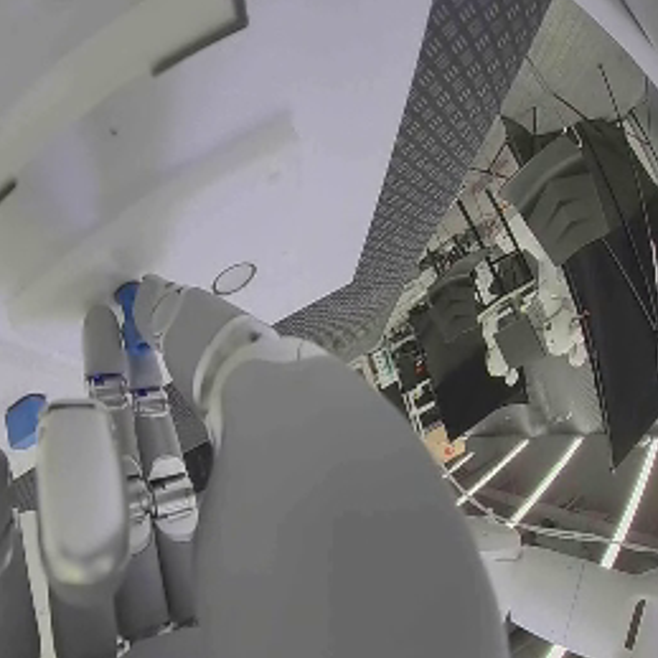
### Where along the depth axis is point (466, 87), counting from the camera, in centimetres? Just the number.
13.8

### What's the 3D distance point (456, 92) to point (250, 107), in centimetres? Just the number.
9.7

### 30 cm — is point (339, 262) closer than that to the camera?
Yes.

